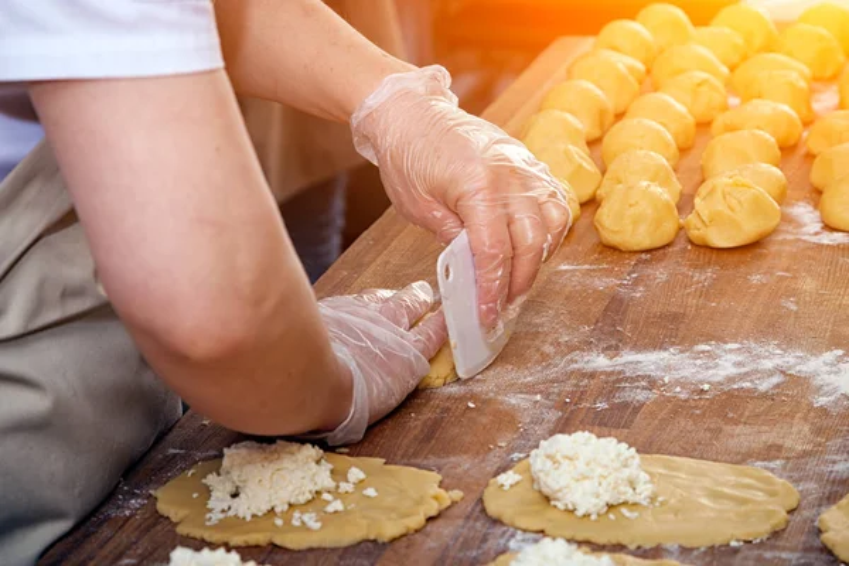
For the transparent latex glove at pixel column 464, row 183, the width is 8.0 cm.
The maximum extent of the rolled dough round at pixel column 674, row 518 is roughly 16.3 cm.
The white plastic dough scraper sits 96.3 cm from the camera.
